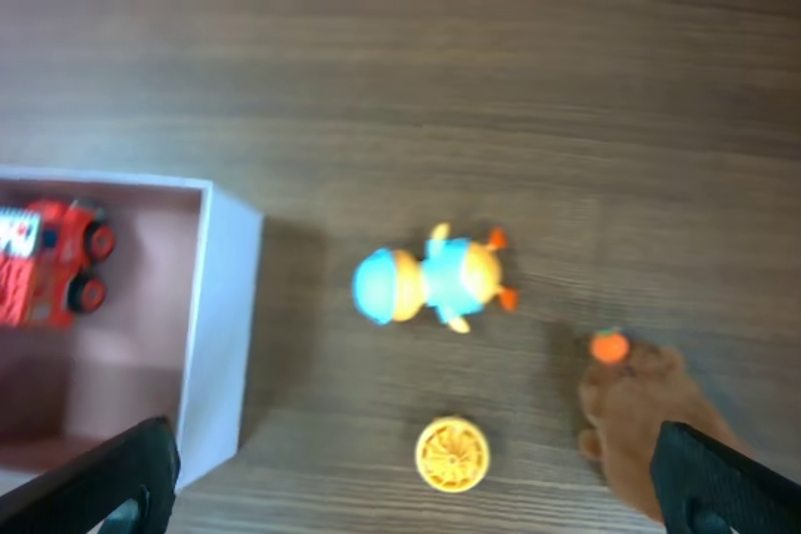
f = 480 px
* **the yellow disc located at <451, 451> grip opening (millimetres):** 52
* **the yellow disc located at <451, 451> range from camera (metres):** 0.341
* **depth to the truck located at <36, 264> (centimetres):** 33.2
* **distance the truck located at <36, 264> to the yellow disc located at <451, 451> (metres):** 0.319
